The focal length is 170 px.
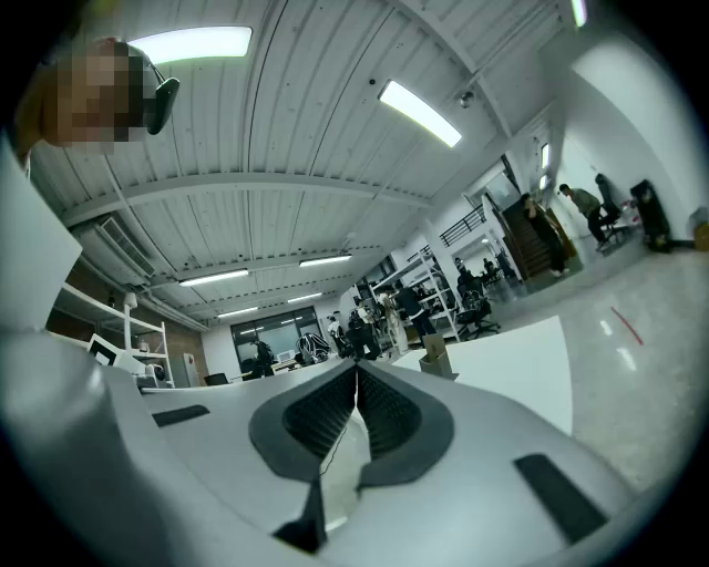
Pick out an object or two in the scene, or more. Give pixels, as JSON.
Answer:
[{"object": "pen holder", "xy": [435, 354]}]

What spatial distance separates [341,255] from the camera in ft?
11.784

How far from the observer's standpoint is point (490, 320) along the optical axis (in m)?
2.538

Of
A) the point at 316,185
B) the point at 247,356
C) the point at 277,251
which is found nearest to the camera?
the point at 316,185

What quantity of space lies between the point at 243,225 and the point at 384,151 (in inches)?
88.62

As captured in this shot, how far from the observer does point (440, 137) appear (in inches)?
54.29

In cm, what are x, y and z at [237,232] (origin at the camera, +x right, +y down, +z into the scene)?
(-181.7, -74.2, 221.4)

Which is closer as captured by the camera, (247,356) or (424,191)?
(424,191)

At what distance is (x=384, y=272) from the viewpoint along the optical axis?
5.880 metres

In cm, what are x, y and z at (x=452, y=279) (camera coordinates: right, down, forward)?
(195.8, -0.9, 309.5)

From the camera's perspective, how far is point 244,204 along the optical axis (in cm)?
184.4

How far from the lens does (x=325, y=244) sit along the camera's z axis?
3519 millimetres

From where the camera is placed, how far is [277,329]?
14.812 feet

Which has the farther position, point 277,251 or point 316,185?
point 277,251

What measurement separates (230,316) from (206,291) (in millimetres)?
1320

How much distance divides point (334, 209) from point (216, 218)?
5.813 feet

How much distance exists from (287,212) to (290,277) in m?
2.392

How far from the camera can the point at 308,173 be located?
1.825m
